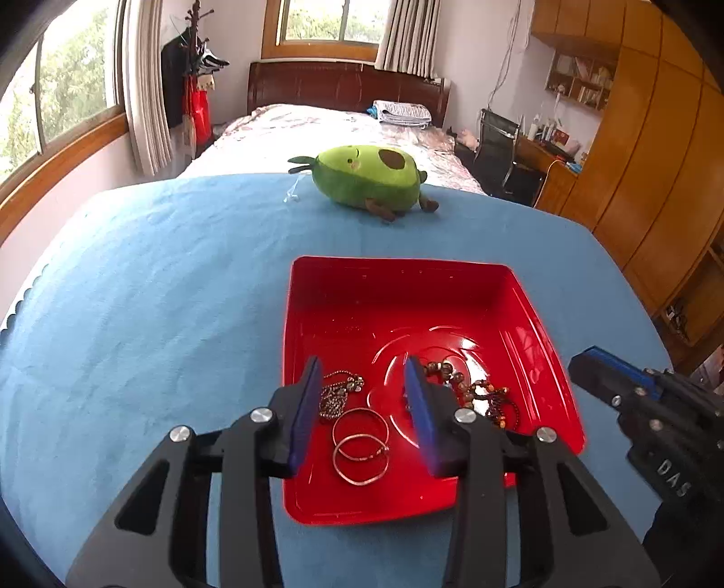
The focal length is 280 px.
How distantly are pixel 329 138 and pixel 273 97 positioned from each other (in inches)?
37.76

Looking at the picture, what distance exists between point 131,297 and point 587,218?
219.9 centimetres

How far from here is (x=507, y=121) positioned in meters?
1.462

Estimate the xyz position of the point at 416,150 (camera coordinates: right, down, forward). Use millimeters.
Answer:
(344, -980, 1652)

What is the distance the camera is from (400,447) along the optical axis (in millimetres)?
212

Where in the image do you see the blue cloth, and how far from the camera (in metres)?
(158, 294), 0.278 metres

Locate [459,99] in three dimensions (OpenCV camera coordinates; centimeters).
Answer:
(89.2, -184.7, 200.7)

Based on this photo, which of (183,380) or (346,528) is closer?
(346,528)

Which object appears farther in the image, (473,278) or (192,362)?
(473,278)

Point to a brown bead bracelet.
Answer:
(472, 389)

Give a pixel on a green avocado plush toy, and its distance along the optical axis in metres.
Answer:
(369, 177), 0.388 metres

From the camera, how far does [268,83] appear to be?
175.7 centimetres

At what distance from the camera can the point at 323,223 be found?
1.322 ft

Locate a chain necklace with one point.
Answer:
(336, 395)

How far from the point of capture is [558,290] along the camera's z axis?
0.386 metres

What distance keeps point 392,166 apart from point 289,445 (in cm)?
41.2

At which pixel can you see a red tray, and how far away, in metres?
(398,290), 0.301 metres

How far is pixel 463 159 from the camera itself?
6.645 feet

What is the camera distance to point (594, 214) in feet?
4.321

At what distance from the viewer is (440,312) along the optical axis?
320mm

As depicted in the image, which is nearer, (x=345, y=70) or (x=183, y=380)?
(x=183, y=380)

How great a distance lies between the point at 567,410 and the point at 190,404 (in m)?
0.344
